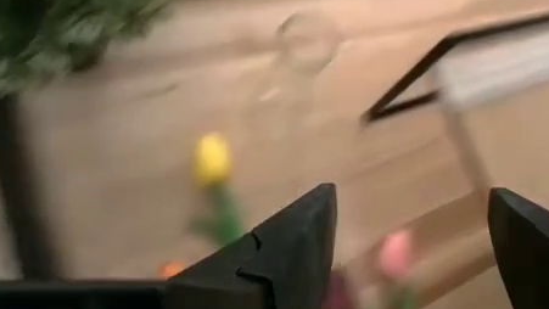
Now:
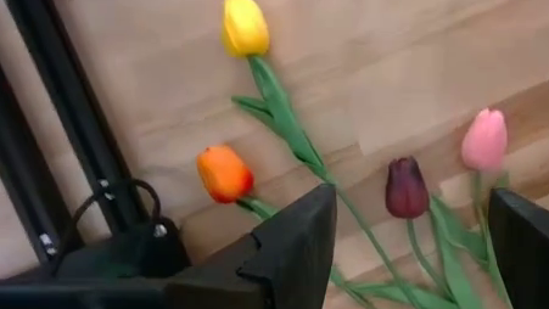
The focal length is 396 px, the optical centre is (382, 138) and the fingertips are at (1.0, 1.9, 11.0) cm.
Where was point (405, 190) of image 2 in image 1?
[337, 297]
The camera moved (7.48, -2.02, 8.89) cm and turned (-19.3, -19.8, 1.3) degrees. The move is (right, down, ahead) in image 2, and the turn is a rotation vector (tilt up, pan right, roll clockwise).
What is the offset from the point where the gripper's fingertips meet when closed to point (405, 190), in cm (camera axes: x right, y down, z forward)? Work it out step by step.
In image 1: (337, 297)
Lens distortion: small
Corrected for the turn = (337, 297) rotated by (19.3, 19.8, -1.3) degrees = (477, 156)
Shift in x = 477 - 405 = 72 px
Pixels from centre = 477 - 382 = 95 px
Depth = (focal length * move right - pixels from centre * move ahead) / shift = (396 * 7.48 - 95 * 8.89) / 72 = (2962.08 - 844.55) / 72 = 2117.53 / 72 = 29.4 cm
Right of the camera = (x - centre x) * depth / focal length = (405 - 382) * 29.4 / 396 = 1.7 cm
Down from the camera = (y - centre y) * depth / focal length = (190 - 138) * 29.4 / 396 = 3.9 cm
From the fingertips = (right, down, depth) - fingertips = (1.7, 3.9, 29.4) - (1.0, 1.9, 11.0) = (0.7, 2.0, 18.4) cm
Between the fingers? no
